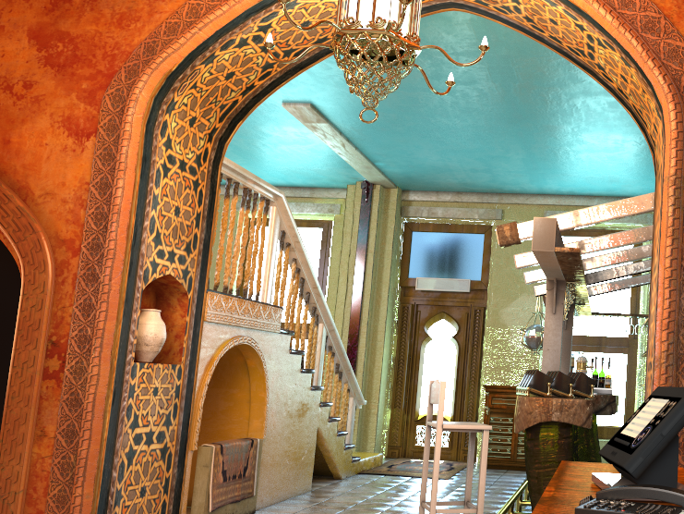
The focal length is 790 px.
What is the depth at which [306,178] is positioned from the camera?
13400mm

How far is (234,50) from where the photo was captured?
6270 mm

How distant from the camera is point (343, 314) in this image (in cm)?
1290

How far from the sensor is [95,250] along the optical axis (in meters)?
5.88

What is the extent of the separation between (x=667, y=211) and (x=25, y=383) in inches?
171

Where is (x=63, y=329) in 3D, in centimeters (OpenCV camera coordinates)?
(-178, 50, 588)

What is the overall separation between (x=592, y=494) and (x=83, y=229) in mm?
4590

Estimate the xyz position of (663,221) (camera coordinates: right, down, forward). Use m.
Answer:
(1.99, -0.24, 4.67)

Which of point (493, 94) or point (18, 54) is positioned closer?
point (18, 54)

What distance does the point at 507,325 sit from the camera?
12.6 metres

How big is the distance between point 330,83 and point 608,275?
3.97 m

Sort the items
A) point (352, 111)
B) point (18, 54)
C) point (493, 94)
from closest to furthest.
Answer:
1. point (18, 54)
2. point (493, 94)
3. point (352, 111)

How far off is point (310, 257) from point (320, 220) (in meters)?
0.66

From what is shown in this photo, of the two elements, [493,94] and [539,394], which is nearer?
[539,394]

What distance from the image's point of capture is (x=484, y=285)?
1292 cm

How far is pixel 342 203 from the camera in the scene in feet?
45.4

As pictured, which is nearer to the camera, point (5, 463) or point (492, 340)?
point (5, 463)

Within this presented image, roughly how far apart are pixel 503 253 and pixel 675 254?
8261 millimetres

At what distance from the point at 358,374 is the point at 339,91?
5146 millimetres

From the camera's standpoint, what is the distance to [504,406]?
11.8 metres

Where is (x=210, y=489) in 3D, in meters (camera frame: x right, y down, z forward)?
(-1.01, 1.92, 6.91)

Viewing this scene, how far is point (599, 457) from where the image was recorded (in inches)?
398

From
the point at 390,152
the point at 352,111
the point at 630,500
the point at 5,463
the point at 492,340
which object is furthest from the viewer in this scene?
the point at 492,340
